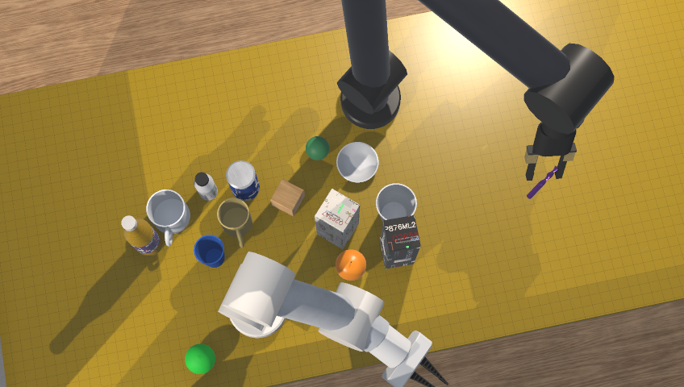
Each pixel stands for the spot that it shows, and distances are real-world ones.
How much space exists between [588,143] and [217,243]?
90.6 cm

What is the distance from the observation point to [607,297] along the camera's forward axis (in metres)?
2.260

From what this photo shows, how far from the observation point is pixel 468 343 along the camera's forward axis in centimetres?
223.5

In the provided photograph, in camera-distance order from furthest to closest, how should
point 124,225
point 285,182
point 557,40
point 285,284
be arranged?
point 557,40
point 285,182
point 124,225
point 285,284

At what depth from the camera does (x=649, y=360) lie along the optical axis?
296.9 centimetres

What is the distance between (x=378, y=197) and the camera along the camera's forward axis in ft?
7.248

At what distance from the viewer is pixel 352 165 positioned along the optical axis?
7.656 ft

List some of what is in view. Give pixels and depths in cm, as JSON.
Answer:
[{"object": "ball", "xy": [200, 359], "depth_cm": 216.2}, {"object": "box", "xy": [337, 218], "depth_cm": 211.0}]

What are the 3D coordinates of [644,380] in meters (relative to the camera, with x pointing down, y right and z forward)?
(0.561, 0.904, 2.954)

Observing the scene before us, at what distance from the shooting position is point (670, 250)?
7.502ft

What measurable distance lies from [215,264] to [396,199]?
443 mm

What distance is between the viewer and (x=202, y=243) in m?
2.221

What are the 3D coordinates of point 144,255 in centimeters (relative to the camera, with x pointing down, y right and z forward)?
(14.5, -45.6, 228.4)

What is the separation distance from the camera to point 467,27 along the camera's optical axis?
1665 millimetres

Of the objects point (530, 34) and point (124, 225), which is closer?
point (530, 34)

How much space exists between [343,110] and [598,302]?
2.438 ft

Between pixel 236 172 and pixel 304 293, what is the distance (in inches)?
16.89

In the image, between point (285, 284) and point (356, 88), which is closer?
point (285, 284)
